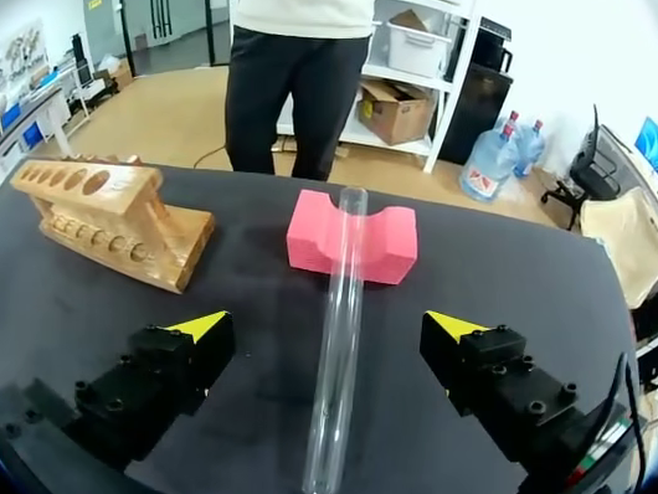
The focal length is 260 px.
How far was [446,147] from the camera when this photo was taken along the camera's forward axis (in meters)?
1.442

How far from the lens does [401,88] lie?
1208 millimetres

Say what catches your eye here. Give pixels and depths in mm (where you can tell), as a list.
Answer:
- pink foam block (317, 238): 160 mm
- clear test tube (347, 257)

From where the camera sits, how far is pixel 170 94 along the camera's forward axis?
1990 mm

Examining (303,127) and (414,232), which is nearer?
(414,232)

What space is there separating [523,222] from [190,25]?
3.850 metres

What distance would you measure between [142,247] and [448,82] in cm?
137.8

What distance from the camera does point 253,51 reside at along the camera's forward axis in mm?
461

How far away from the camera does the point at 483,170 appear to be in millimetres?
1213

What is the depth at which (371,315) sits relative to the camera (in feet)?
0.554

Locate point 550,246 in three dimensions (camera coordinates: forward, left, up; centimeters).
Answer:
(21.9, -25.0, -0.6)

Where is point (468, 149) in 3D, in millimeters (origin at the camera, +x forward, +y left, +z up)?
(1418, -891, 606)

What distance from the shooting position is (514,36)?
0.909 meters

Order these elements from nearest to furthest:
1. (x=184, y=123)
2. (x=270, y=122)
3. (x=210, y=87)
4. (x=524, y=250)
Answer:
(x=524, y=250)
(x=270, y=122)
(x=184, y=123)
(x=210, y=87)

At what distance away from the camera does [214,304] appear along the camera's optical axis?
164 mm

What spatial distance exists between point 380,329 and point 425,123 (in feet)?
4.757

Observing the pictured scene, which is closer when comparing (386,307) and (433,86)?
(386,307)

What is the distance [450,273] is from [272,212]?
153mm
